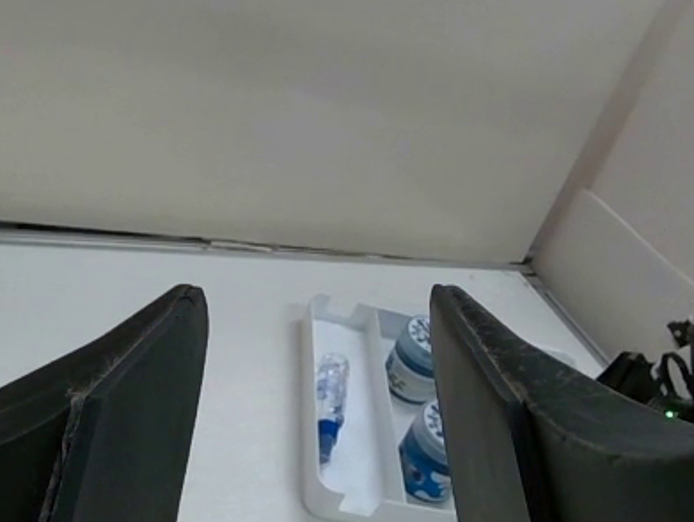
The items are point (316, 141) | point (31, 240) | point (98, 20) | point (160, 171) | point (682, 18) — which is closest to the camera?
point (98, 20)

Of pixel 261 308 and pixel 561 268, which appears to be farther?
pixel 561 268

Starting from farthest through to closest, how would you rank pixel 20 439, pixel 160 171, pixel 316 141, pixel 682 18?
1. pixel 682 18
2. pixel 316 141
3. pixel 160 171
4. pixel 20 439

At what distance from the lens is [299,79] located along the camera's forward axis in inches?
30.35

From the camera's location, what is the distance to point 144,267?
0.755 metres

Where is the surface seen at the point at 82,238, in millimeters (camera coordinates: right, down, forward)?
(-288, -24, 753)

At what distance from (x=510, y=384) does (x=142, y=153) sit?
2.341 feet

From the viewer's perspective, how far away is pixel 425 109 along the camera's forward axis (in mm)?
871

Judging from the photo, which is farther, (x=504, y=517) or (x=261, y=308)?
(x=261, y=308)

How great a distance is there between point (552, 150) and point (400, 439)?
0.532m

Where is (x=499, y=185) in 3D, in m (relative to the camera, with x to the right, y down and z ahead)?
(0.224, -0.111, 1.018)

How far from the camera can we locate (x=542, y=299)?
1052 millimetres

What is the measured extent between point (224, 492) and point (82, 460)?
0.521 metres

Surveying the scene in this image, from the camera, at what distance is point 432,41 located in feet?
2.667

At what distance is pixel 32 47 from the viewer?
633 millimetres

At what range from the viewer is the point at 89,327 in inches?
25.75

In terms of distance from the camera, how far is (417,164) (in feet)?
3.032

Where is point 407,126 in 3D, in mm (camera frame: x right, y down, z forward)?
(77, -171, 877)

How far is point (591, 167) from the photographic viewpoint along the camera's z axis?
108.8 cm

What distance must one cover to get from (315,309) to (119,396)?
0.695 meters

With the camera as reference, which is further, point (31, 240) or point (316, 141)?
point (316, 141)

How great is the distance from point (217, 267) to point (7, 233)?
22.4 centimetres

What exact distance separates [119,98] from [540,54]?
0.533 meters
